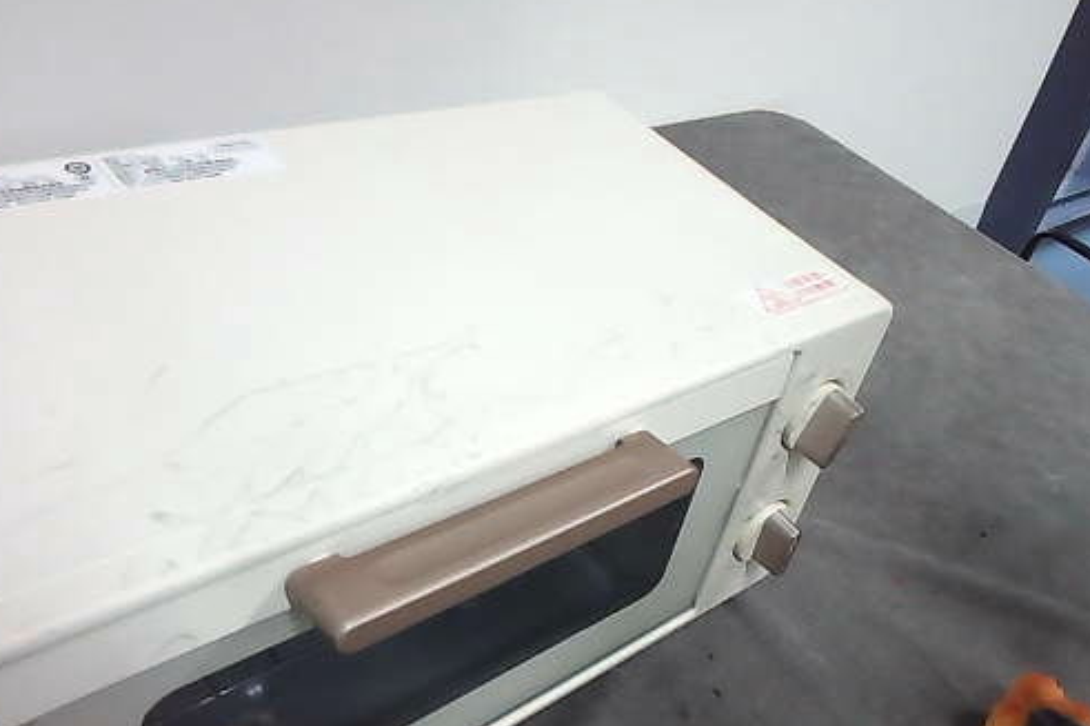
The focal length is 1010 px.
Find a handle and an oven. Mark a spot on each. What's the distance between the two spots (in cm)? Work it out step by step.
Handle: pixel (496, 542), depth ≈ 29.4 cm
Oven: pixel (331, 349), depth ≈ 32.0 cm
Gap across the image ≈ 8.2 cm
Depth gap = 32.0 − 29.4 = 2.6 cm
Straight-line distance = √(gap across the image² + depth gap²) = √(8.2² + 2.6²) = 8.6 cm
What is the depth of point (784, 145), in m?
1.066
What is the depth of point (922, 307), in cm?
87.2
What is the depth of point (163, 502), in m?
0.261
